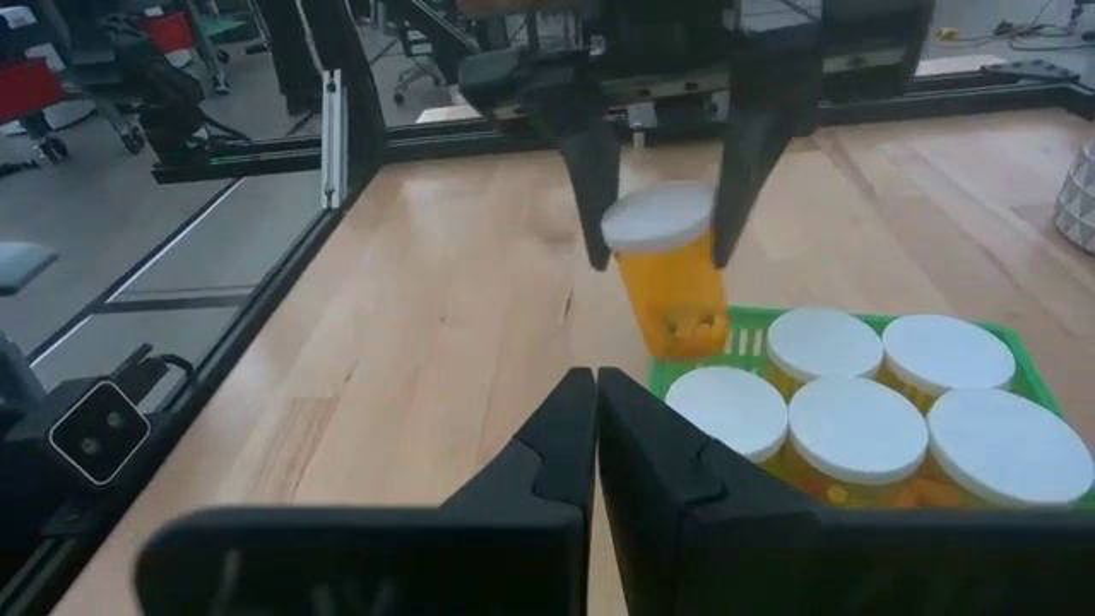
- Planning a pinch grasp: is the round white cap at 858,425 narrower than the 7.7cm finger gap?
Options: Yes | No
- Yes
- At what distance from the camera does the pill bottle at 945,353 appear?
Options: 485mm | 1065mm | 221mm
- 221mm
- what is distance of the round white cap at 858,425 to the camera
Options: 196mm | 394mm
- 196mm
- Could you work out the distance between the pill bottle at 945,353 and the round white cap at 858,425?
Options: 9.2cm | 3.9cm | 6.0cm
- 6.0cm
